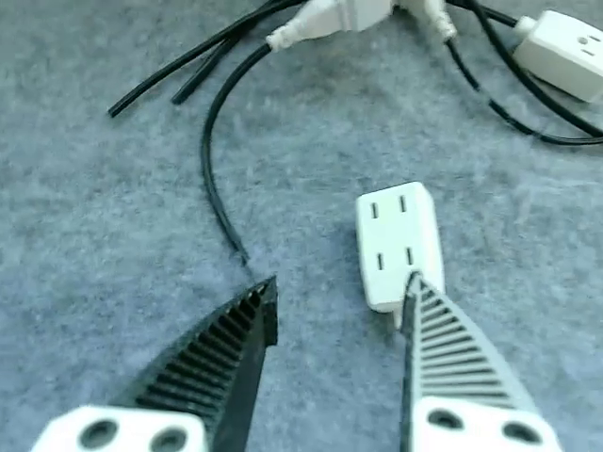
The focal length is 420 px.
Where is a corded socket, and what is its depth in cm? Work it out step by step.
Location: (398, 245)
Edges: (359, 261), (440, 250)
Size in the image = sqrt((440 - 359)^2 + (261 - 250)^2) = 82 px
Actual size ≈ 3.3 cm
Depth = focal length * actual size / size in the image = 420 * 3.3 / 82 = 16.9 cm
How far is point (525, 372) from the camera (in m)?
0.174
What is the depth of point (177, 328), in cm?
17.9
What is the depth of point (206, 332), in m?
0.105
